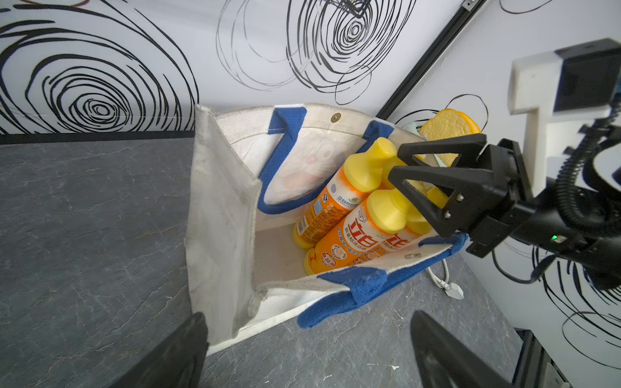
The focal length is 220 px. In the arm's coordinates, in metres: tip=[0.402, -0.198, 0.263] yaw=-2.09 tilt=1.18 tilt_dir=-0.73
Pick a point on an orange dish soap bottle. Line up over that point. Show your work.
Orange dish soap bottle: pixel (356, 178)
Where the gripper would land: (220, 356)
Offset right in the image: about 0.097 m
Offset up in the image: about 0.163 m
Image right, in the arm's axes = (cos(yaw), sin(yaw)) = (cos(-2.09), sin(-2.09)) = (-0.496, -0.868)
Image up, in the arm's axes = (-sin(yaw), cos(yaw)) = (0.868, -0.496)
Move = offset right * image right + offset up * image up = 0.097 * (-0.496, -0.868) + 0.163 * (0.868, -0.496) = (0.093, -0.165) m
Goal = tip + move = (0.402, -0.198) + (0.093, -0.165) = (0.495, -0.363) m
Distance to move = sqrt(0.093^2 + (-0.165)^2) = 0.189 m
Lined up already (within 0.02 m)? 0.189 >= 0.02, so no
